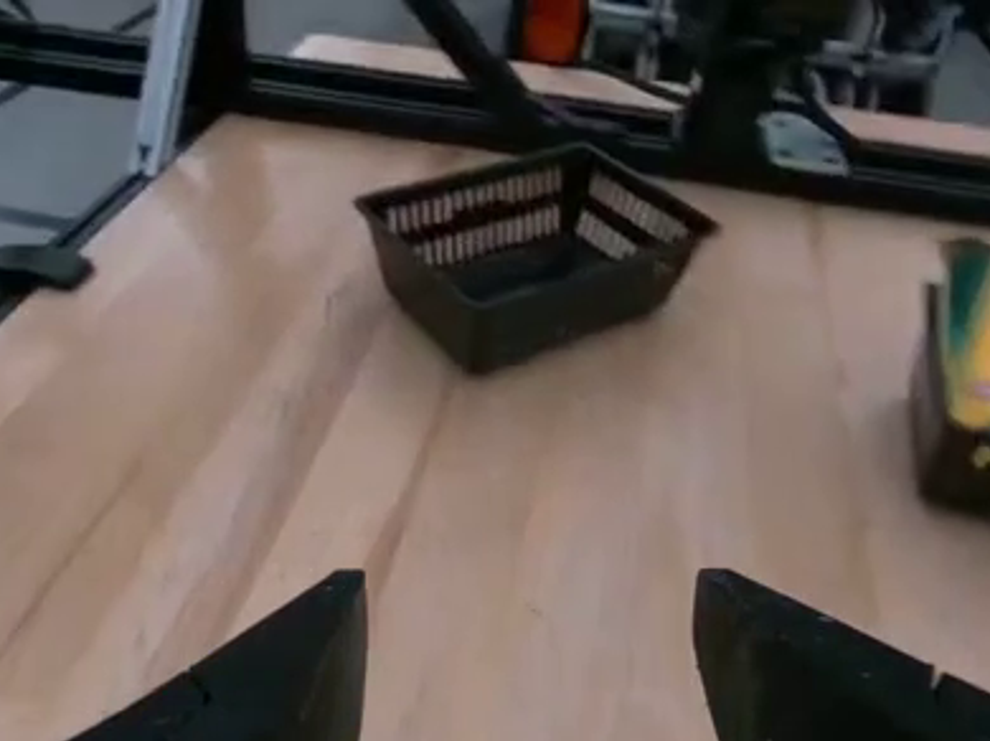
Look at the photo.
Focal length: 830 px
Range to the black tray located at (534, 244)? Roughly 483 mm.
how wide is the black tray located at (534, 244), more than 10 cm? Yes
